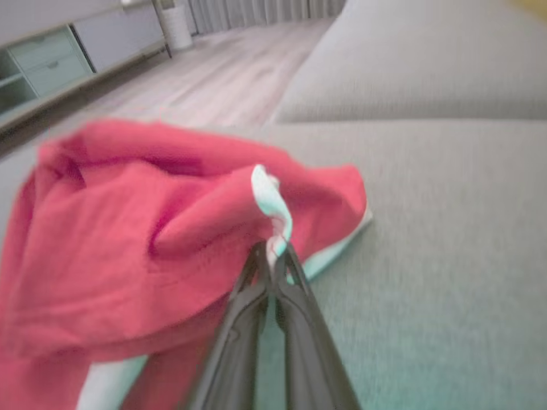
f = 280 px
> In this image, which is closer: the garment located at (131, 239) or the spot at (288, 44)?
The garment located at (131, 239).
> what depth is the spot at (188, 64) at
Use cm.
248 centimeters.
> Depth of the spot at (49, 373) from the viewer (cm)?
11 centimeters.
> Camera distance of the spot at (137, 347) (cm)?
10 centimeters.
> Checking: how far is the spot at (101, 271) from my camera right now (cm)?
10 centimeters.
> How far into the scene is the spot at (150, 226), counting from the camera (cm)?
11 centimeters.
